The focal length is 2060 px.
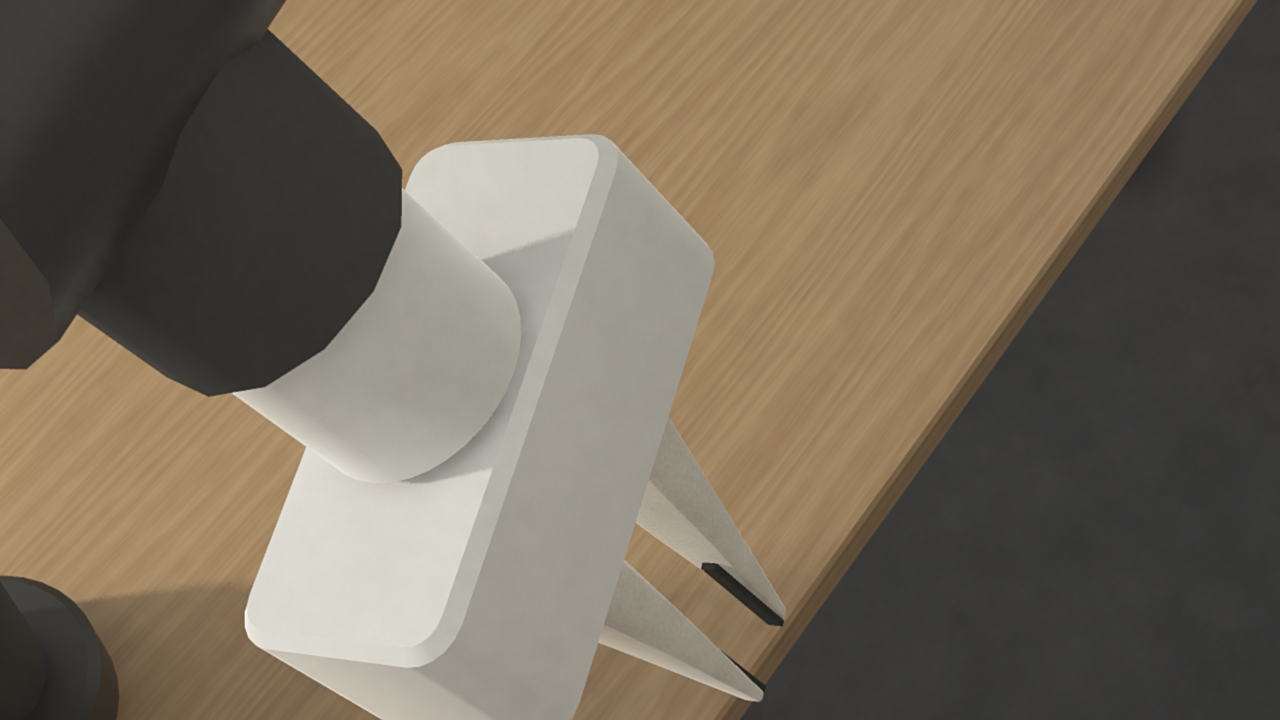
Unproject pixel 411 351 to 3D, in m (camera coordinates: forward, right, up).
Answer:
(0.356, -0.039, 0.001)

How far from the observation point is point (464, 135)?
3.223 ft

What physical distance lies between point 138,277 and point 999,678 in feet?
4.710

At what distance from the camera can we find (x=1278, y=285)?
1878 millimetres

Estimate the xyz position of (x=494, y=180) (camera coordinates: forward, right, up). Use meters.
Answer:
(0.409, -0.029, 0.036)

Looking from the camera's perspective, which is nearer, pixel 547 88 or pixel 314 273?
pixel 314 273

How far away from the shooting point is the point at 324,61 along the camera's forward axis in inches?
39.87

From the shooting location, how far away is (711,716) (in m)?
0.812

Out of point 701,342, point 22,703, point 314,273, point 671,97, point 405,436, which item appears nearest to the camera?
point 314,273

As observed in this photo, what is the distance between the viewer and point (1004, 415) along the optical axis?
1816 mm

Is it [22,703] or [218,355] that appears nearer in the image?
[218,355]

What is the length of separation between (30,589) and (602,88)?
36.1 cm

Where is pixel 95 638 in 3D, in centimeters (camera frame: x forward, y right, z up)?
(80.9, -21.3, -10.9)

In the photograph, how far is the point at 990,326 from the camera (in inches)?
35.72

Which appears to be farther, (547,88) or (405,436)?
(547,88)

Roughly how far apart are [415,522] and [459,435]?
1.8 cm

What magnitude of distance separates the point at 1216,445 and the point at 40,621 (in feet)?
4.015

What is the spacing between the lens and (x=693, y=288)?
0.419m

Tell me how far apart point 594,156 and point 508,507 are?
0.237 ft

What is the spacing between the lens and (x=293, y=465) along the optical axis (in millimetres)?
885

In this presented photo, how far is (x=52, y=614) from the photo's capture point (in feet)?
2.662

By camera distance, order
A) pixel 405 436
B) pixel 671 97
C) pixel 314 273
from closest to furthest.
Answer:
pixel 314 273, pixel 405 436, pixel 671 97

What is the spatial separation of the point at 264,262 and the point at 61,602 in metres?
0.530
